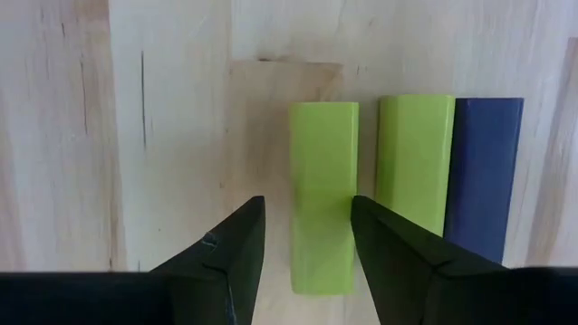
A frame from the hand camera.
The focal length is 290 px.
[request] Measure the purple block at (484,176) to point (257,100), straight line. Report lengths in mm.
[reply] 92 mm.
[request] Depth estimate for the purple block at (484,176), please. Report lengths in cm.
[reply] 11.1 cm.
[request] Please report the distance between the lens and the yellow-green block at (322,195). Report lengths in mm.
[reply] 104 mm.
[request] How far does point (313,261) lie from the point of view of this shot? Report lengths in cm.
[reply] 10.8 cm.
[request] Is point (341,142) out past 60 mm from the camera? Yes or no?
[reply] Yes.
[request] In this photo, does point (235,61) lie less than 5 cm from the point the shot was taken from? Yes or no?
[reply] No.
